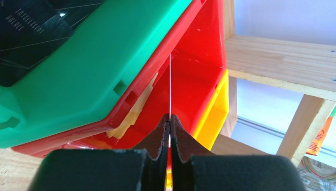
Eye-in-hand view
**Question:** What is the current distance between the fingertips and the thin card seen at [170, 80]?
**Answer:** 83 mm

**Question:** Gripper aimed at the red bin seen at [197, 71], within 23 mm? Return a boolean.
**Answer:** false

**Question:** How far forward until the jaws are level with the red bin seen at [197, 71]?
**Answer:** 84 mm

